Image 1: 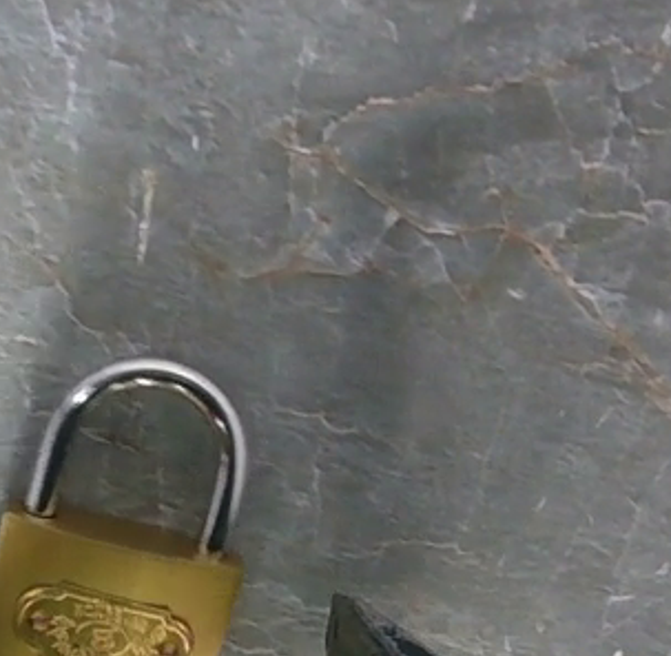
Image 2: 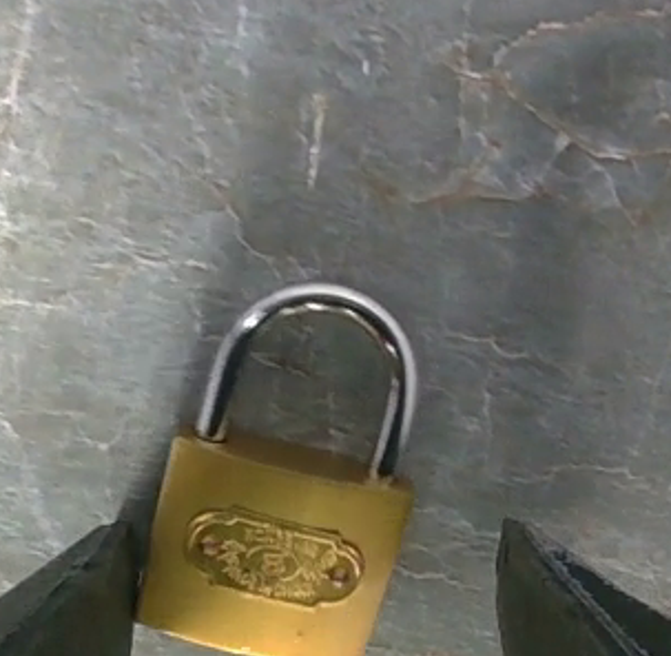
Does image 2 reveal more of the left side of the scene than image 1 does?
yes
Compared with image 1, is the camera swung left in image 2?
yes
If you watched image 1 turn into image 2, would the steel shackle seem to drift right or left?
right
